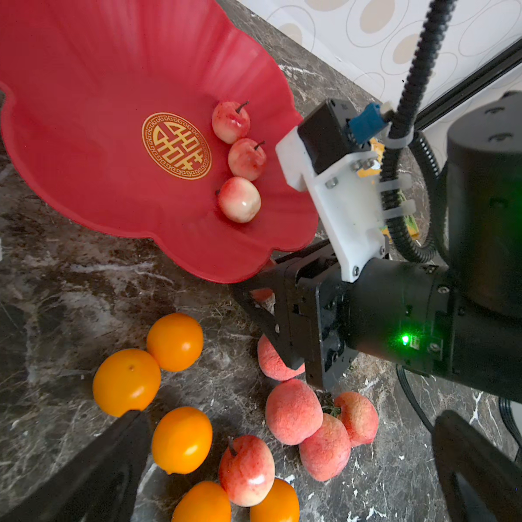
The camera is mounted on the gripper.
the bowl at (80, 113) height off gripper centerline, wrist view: 3.2 inches up
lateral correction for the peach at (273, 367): left
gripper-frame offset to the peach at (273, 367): 0.4 inches left, then 2.9 inches down, then 3.8 inches forward
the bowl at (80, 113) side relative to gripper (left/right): left
